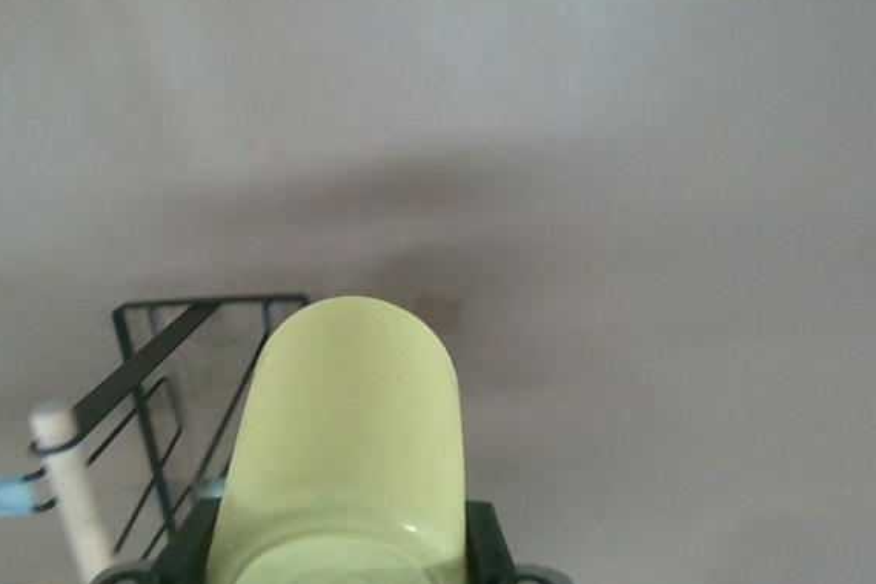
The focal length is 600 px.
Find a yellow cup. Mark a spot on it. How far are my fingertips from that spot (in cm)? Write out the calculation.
Where the fingertips would meet: at (348, 529), depth: about 16.4 cm
Yellow cup: at (338, 564), depth: about 11.7 cm
Ahead = object depth - fingertip depth = 11.7 - 16.4 = -4.7 cm
Right of the fingertips: about 0.1 cm
Down from the fingertips: about -1.0 cm
Total distance = sqrt(ahead^2 + right^2 + down^2) = sqrt((-4.7)^2 + 0.1^2 + (-1.0)^2) = 4.8 cm
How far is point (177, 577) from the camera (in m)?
0.123
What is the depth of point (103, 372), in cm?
41.6
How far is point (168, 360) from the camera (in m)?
0.410
